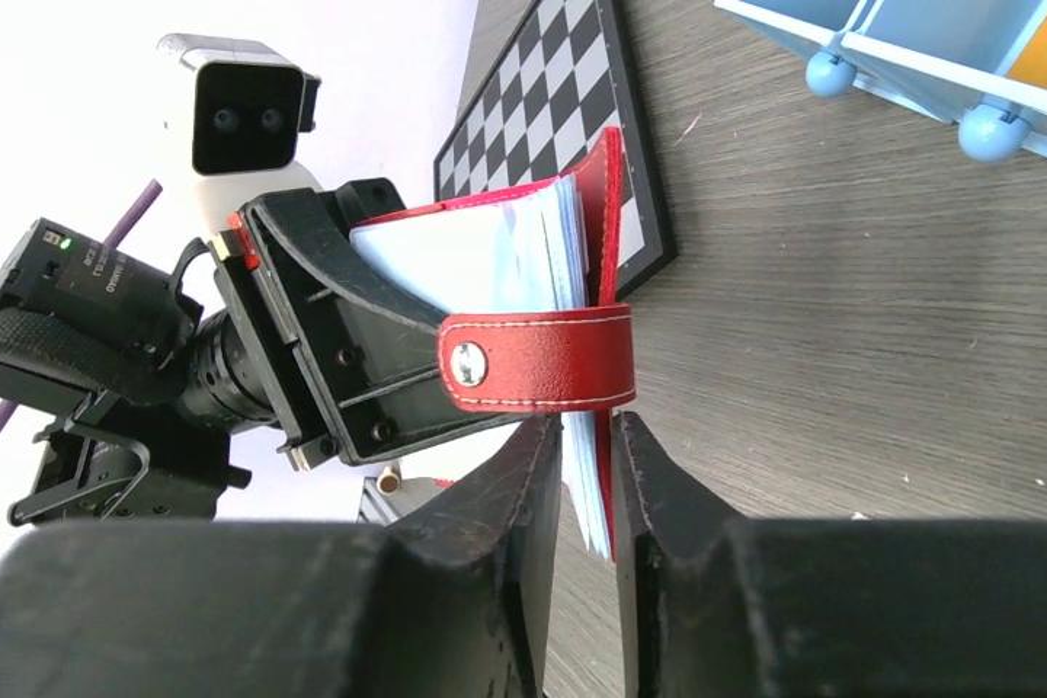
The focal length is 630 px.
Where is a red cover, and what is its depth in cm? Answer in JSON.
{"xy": [556, 355], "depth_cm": 12.7}
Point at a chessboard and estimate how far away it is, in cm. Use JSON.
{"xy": [556, 93], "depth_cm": 47.6}
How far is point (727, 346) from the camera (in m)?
0.33
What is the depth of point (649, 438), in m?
0.12
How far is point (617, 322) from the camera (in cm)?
13.0
